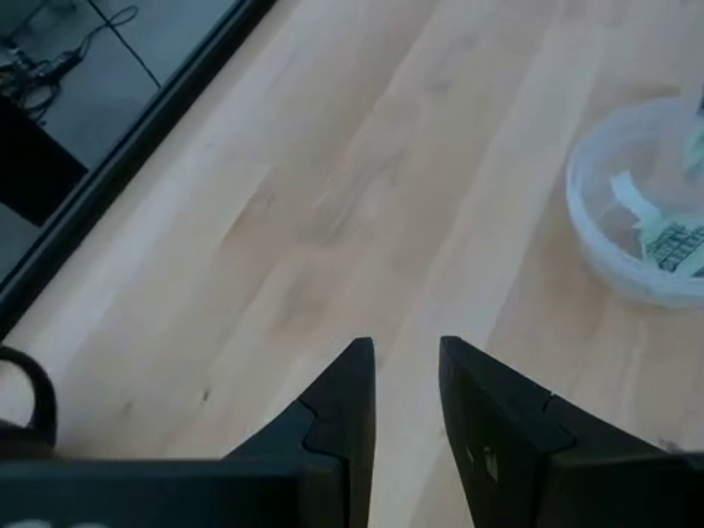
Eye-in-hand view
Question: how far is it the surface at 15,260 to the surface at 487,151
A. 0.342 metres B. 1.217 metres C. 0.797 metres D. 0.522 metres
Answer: A

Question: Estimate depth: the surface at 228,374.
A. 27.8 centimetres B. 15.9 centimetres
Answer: A

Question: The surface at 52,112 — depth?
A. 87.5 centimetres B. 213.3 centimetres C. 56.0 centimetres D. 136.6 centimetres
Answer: B

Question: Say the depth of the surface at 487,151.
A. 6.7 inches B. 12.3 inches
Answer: B

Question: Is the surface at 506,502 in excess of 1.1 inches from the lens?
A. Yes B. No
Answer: A

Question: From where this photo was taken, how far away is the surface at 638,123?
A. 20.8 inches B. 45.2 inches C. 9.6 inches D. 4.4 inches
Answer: C

